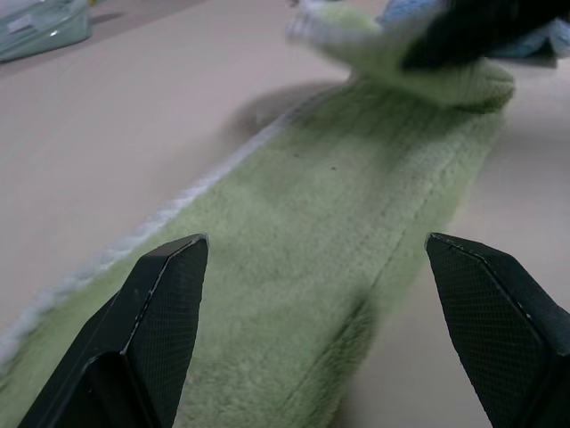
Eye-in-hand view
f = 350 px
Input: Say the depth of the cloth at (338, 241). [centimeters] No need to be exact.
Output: Close to 15 centimeters.
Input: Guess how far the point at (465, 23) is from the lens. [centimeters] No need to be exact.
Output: About 15 centimeters.
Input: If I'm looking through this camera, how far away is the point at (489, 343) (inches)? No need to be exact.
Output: The point at (489, 343) sits about 3 inches away.
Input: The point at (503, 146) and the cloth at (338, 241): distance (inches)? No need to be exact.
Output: Just about 5 inches.
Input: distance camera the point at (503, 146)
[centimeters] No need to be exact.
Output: Somewhere near 20 centimeters.
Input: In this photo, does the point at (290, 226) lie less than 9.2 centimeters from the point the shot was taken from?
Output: No
